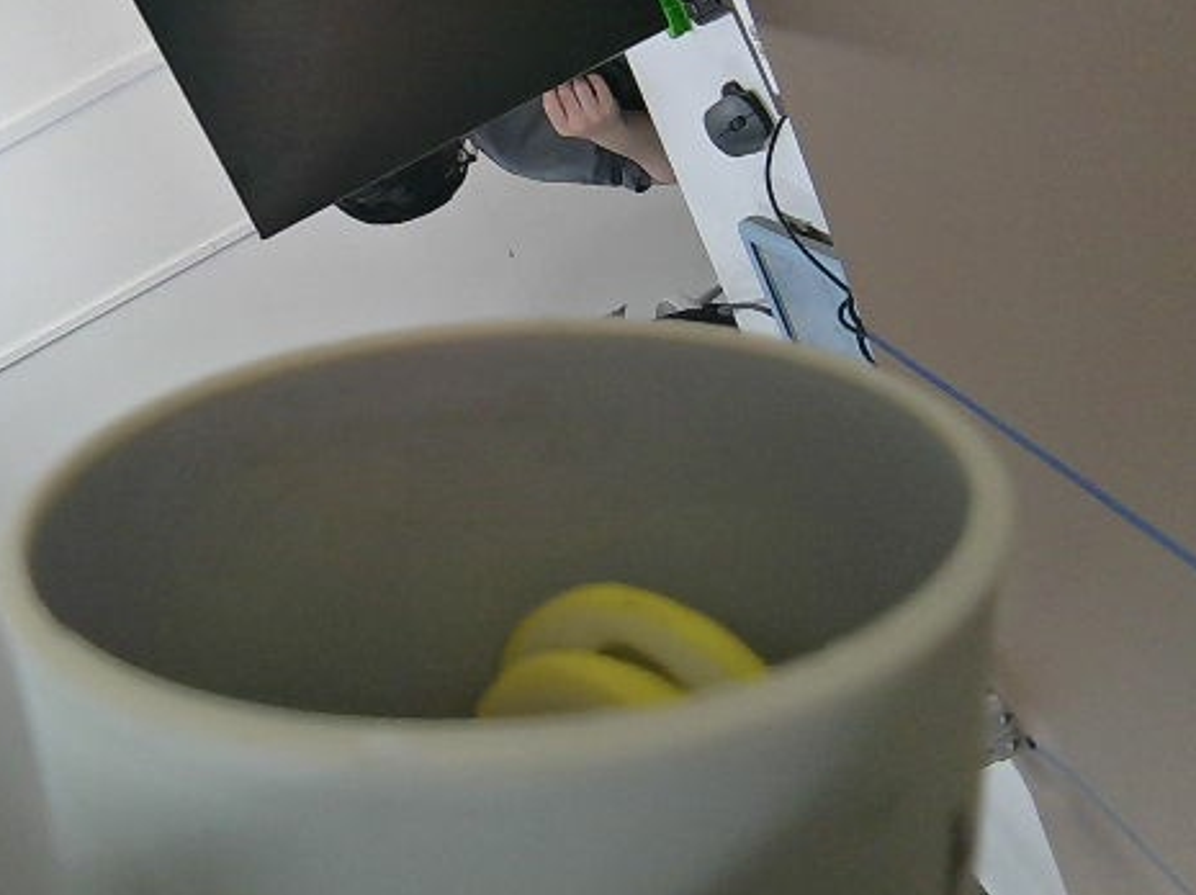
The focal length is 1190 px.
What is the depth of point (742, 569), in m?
0.13
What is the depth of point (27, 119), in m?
2.48
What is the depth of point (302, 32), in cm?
78.5
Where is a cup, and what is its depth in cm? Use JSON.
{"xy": [263, 590], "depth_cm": 13.5}
